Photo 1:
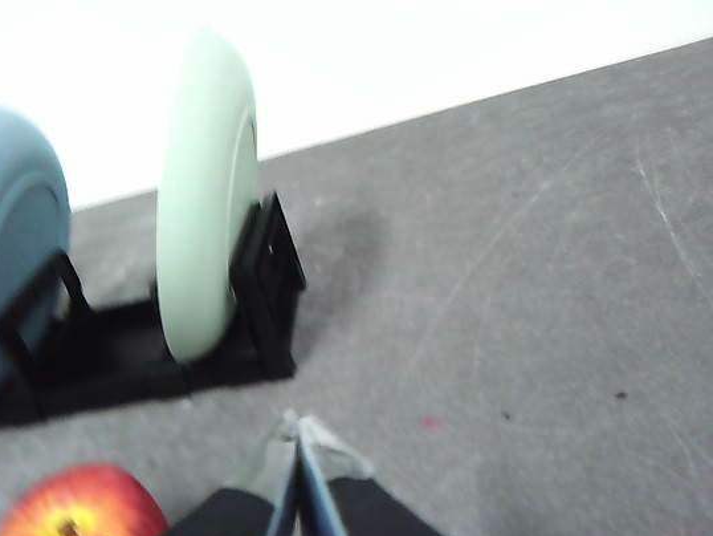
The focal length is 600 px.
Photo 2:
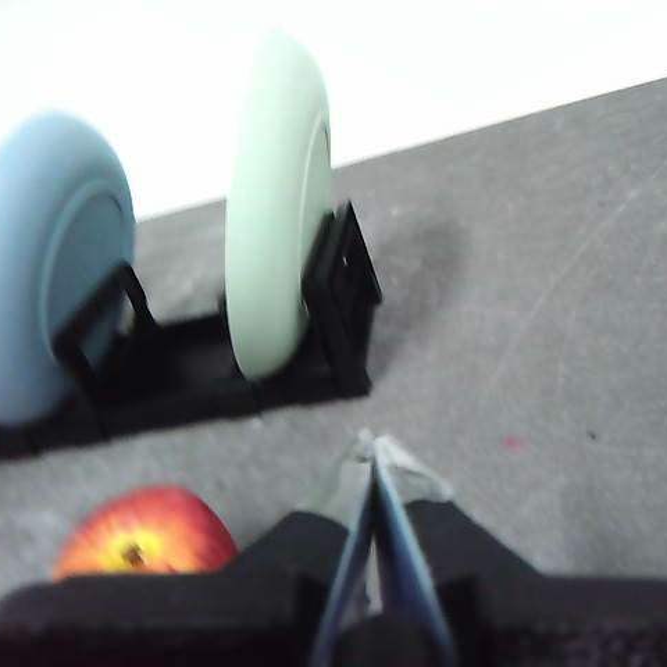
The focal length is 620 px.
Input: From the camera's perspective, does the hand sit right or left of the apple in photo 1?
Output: right
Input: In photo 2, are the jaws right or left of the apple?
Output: right
